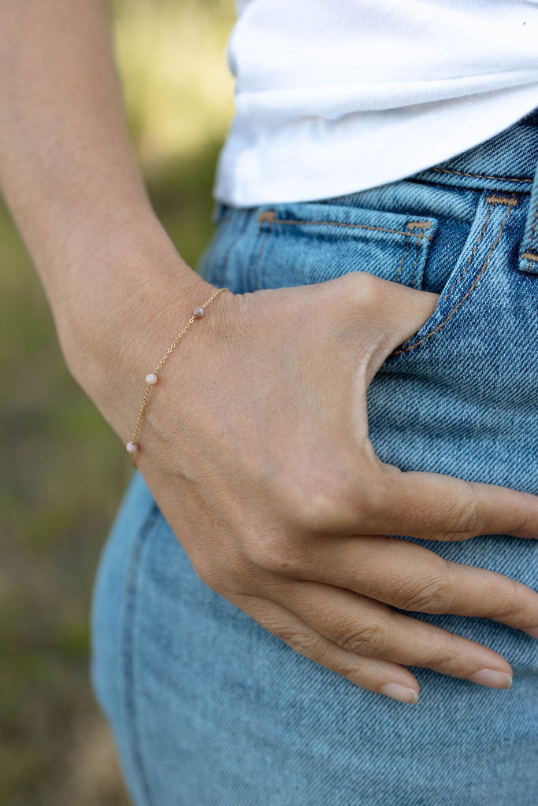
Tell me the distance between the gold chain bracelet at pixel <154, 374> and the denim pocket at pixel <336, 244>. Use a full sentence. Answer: The distance from the gold chain bracelet at pixel <154, 374> to the denim pocket at pixel <336, 244> is 71 millimeters.
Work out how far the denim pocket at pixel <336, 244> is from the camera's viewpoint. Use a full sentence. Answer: The photo places the denim pocket at pixel <336, 244> at a depth of 311 millimeters.
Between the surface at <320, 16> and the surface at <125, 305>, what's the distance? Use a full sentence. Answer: The distance of the surface at <320, 16> from the surface at <125, 305> is about 109 millimeters.
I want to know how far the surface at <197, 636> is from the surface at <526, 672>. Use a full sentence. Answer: The vector from the surface at <197, 636> to the surface at <526, 672> has a length of 108 millimeters.
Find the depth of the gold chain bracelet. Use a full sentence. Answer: The distance from the camera to the gold chain bracelet is 299 millimeters.
